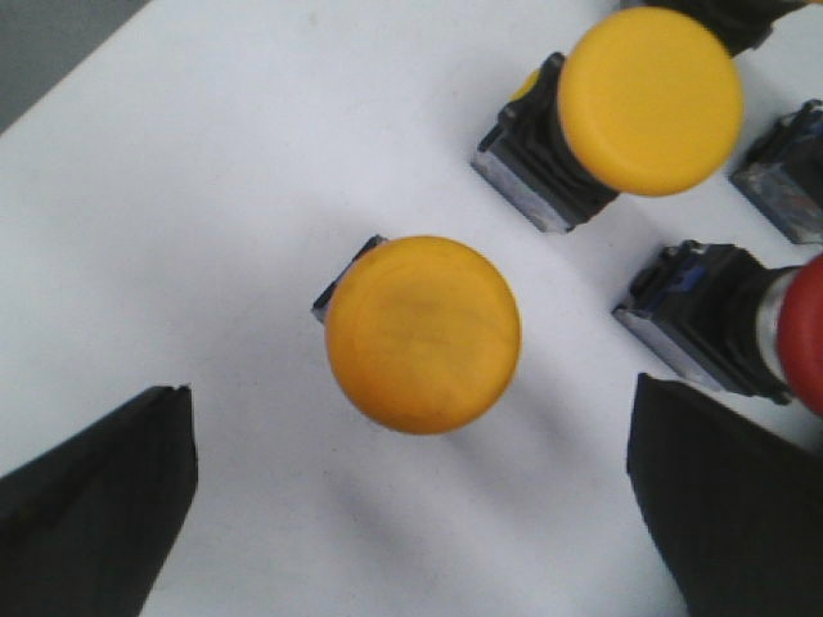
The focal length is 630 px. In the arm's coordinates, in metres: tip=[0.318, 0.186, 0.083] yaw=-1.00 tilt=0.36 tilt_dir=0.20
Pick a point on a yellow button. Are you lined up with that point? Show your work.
Yellow button: at (421, 318)
Where the gripper would land: (406, 454)
Offset right in the image: about 0.001 m
Offset up in the image: about 0.026 m
Image right, in the arm's axes = (cos(yaw), sin(yaw)) = (cos(-1.00), sin(-1.00)) = (0.540, -0.841)
Image up, in the arm's axes = (-sin(yaw), cos(yaw)) = (0.841, 0.540)
Move = offset right * image right + offset up * image up = 0.001 * (0.540, -0.841) + 0.026 * (0.841, 0.540) = (0.022, 0.013) m
Goal = tip + move = (0.318, 0.186) + (0.022, 0.013) = (0.340, 0.199) m
Distance to move = sqrt(0.022^2 + 0.013^2) = 0.026 m
Lined up (within 0.02 m)? 0.026 >= 0.02, so no
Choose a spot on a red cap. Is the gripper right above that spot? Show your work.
Red cap: at (801, 314)
Where the gripper would land: (406, 454)
Offset right in the image: about 0.080 m
Offset up in the image: about 0.029 m
Image right, in the arm's axes = (cos(yaw), sin(yaw)) = (cos(-1.00), sin(-1.00)) = (0.540, -0.841)
Image up, in the arm's axes = (-sin(yaw), cos(yaw)) = (0.841, 0.540)
Move = offset right * image right + offset up * image up = 0.080 * (0.540, -0.841) + 0.029 * (0.841, 0.540) = (0.068, -0.052) m
Goal = tip + move = (0.318, 0.186) + (0.068, -0.052) = (0.386, 0.134) m
Distance to move = sqrt(0.068^2 + (-0.052)^2) = 0.086 m
Lined up (within 0.02 m)? 0.086 >= 0.02, so no
